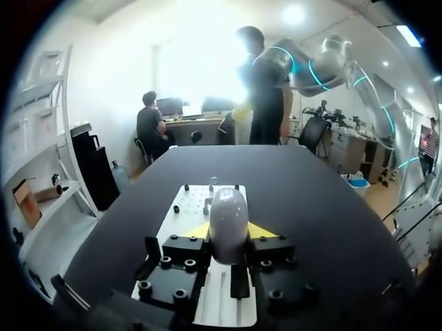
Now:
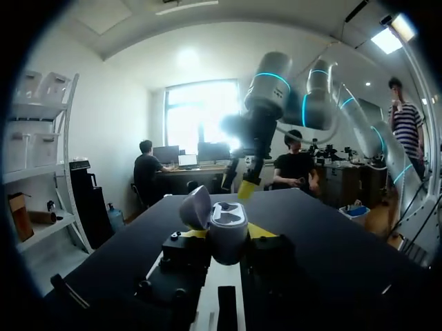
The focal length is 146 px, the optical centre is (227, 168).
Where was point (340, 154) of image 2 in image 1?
[348, 121]
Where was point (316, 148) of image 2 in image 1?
[325, 110]
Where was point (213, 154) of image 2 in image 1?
[218, 105]
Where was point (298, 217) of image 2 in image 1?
[304, 177]
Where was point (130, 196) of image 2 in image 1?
[134, 150]
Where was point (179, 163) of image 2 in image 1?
[183, 114]
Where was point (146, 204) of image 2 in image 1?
[151, 157]
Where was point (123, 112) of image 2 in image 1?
[124, 69]
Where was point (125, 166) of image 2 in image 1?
[127, 121]
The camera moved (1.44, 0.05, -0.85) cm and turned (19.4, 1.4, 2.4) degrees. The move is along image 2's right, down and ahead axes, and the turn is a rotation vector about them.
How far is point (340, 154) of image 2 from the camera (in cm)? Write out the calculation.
Match in image 1: (348, 121)
Lens distortion: too large to triangulate
Depth ≈ 213.4 cm
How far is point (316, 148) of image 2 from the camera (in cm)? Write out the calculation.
Match in image 1: (325, 110)
Lens distortion: too large to triangulate
Depth ≈ 177.8 cm
